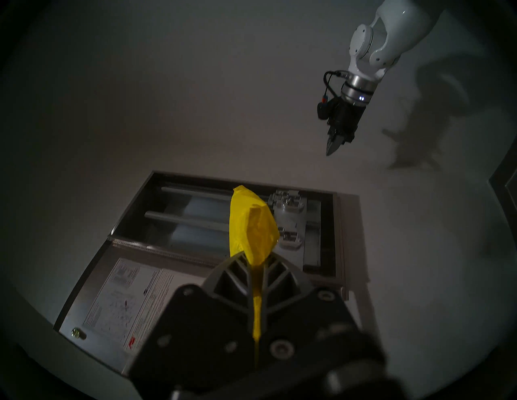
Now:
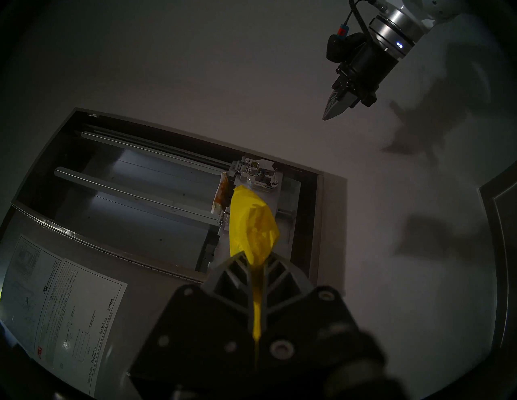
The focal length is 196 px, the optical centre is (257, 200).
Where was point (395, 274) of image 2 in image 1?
[413, 263]
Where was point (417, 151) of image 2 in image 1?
[420, 162]
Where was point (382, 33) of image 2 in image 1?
[349, 94]
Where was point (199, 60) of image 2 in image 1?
[235, 129]
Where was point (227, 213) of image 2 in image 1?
hidden
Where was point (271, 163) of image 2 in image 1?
[297, 191]
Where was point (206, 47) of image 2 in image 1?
[239, 119]
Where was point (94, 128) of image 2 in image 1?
[170, 184]
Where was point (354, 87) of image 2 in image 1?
[340, 132]
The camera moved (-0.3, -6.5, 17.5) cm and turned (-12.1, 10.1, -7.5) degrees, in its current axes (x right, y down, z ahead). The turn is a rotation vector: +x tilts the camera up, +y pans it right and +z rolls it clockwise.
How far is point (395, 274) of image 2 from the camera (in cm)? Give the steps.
Same point in image 1: (413, 263)
Lens distortion: too large to triangulate
Estimated depth ≈ 43.7 cm
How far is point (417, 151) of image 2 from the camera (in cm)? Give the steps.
Same point in image 1: (420, 162)
Lens distortion: too large to triangulate
Estimated depth ≈ 63.9 cm
